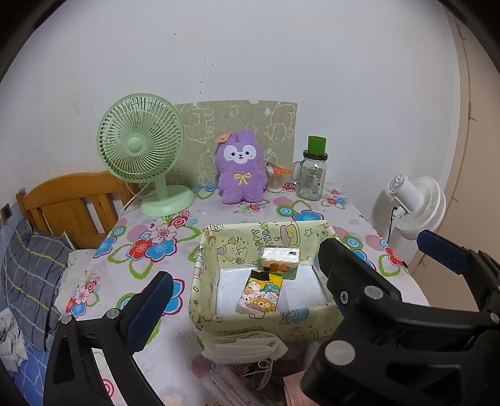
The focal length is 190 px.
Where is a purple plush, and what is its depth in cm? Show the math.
Position in the image: (238, 157)
Opposite edges: (219, 169), (263, 164)
Size in pixels = sqrt((263 - 219)^2 + (169 - 164)^2) = 44 px
Physical size ≈ 12.4 cm
Distance from the camera = focal length * physical size / size in pixels = 190 * 12.4 / 44 = 53.5 cm
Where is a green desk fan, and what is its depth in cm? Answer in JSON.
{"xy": [141, 131], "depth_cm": 32.2}
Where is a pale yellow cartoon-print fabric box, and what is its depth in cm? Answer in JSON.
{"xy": [226, 245], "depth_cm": 29.5}
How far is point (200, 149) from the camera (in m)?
0.576
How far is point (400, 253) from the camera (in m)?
1.045
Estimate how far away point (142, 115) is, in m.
0.309
